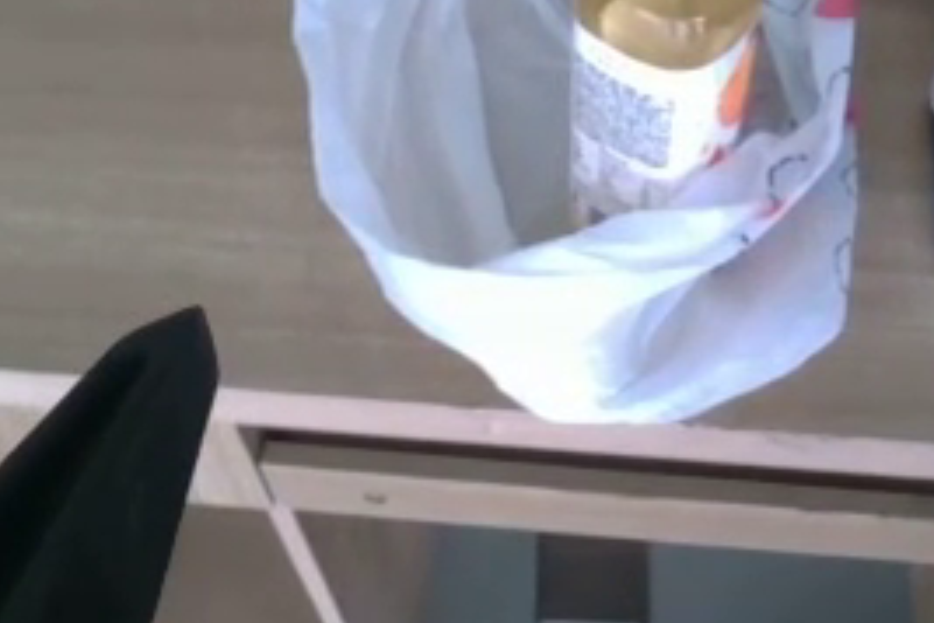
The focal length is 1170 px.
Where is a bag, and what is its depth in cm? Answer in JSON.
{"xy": [634, 316], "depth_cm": 43.1}
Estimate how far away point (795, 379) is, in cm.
48.3
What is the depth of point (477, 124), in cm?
53.8
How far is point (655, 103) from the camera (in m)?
0.423
